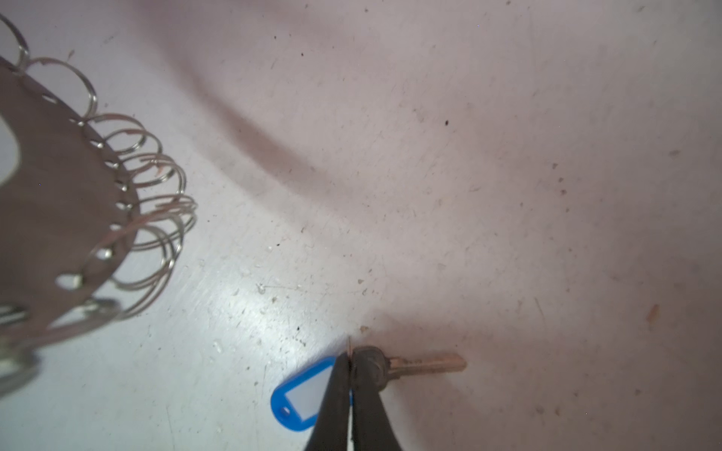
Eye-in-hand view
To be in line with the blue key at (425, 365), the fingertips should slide 4 cm to the right.
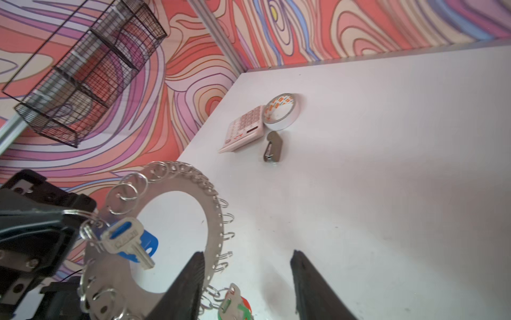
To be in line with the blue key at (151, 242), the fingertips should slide 7 cm to the left.
